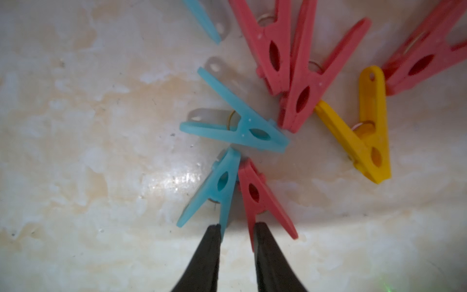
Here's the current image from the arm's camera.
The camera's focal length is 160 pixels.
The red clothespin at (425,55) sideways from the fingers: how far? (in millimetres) Right by 81 mm
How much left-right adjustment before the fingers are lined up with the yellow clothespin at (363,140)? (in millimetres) Right by 60 mm
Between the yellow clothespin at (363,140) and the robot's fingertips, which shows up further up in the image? The yellow clothespin at (363,140)
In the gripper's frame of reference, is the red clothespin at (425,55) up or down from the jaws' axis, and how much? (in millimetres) Up by 88 mm
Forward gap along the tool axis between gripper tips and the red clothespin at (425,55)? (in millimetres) Around 21 mm
